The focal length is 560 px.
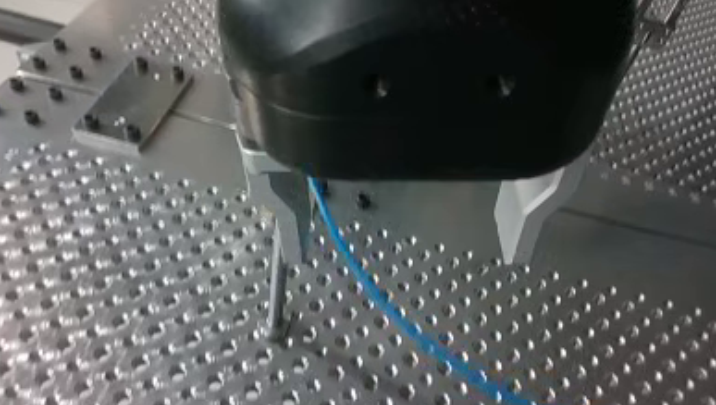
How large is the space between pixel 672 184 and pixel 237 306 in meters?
0.374

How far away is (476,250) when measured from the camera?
1.265 feet

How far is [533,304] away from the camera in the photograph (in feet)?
1.182

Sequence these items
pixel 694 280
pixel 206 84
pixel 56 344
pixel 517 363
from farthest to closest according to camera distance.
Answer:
pixel 206 84 → pixel 694 280 → pixel 517 363 → pixel 56 344

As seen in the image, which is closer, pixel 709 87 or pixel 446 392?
pixel 446 392

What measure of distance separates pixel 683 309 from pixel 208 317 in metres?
0.311

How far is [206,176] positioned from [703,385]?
1.137ft

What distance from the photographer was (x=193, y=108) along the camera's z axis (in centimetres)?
44.4

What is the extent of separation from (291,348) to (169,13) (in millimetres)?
366

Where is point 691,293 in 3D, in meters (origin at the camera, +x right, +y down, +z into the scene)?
(0.232, 0.063, 0.389)

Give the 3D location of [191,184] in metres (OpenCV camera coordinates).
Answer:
(-0.114, -0.013, 0.387)

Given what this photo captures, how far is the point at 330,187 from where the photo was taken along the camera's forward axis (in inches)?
16.00

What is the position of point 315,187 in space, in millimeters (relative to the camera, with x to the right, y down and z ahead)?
(-30, -10, 395)

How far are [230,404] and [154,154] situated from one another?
0.195 meters

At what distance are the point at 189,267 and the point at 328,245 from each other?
0.288 ft

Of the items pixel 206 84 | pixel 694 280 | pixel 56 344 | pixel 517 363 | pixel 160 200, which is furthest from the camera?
pixel 206 84

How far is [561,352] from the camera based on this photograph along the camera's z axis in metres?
0.336

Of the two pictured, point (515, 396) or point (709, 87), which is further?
point (709, 87)

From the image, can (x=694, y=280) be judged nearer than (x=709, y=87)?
Yes

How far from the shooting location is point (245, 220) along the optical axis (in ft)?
1.217

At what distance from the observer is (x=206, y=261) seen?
0.344 metres

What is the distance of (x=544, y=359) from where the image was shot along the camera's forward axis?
0.330 meters

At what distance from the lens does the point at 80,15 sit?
50.7cm
